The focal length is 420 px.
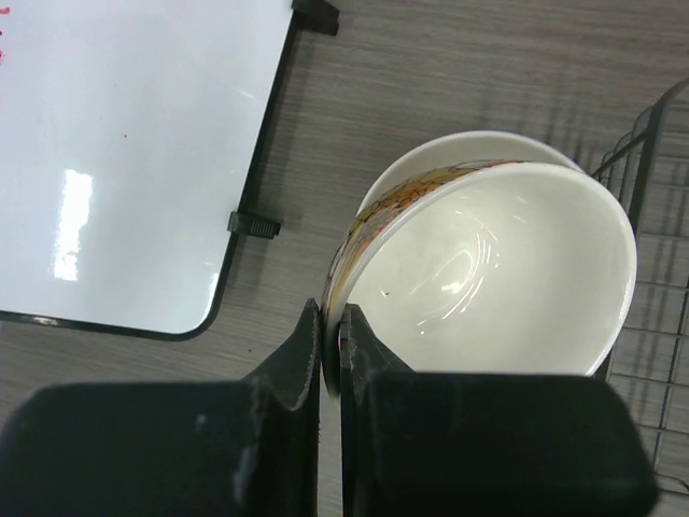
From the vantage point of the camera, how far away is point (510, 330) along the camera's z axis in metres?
0.179

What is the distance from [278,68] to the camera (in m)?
0.272

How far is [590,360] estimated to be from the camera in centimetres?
16.0

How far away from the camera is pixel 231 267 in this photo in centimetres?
32.0

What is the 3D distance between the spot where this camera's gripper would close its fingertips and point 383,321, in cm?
3.3

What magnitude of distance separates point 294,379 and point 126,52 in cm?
23.5

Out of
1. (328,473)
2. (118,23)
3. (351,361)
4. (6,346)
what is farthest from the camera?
(6,346)

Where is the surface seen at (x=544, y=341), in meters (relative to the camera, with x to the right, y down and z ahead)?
(0.081, 0.033, 0.172)

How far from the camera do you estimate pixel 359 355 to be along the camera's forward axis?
0.095 metres

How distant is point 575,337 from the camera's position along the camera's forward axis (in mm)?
164

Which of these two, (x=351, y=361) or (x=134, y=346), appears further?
(x=134, y=346)

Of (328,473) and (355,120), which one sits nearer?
(355,120)

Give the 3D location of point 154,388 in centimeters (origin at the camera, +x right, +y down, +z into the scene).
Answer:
(-1.6, 1.0, 3.4)

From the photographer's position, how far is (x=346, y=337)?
0.109 meters

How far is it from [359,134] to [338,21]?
0.079m

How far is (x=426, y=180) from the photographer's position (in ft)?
0.456

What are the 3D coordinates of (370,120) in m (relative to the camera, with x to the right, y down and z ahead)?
(0.018, -0.098, 0.295)

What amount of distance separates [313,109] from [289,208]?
0.238ft

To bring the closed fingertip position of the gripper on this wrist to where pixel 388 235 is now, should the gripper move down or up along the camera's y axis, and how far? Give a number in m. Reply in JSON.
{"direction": "up", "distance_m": 0.026}

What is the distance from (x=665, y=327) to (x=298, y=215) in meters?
0.260

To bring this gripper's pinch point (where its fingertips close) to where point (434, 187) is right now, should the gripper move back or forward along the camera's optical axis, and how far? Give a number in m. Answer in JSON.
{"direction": "back", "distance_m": 0.020}

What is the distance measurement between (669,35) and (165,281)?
35.0 centimetres

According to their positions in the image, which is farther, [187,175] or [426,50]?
[426,50]

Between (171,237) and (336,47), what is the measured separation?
0.171m

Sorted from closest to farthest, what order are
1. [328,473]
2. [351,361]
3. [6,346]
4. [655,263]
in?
1. [351,361]
2. [655,263]
3. [328,473]
4. [6,346]

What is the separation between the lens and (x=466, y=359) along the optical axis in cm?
18.4

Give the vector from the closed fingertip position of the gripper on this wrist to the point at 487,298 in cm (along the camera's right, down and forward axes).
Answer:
(6.4, -0.2, 3.3)
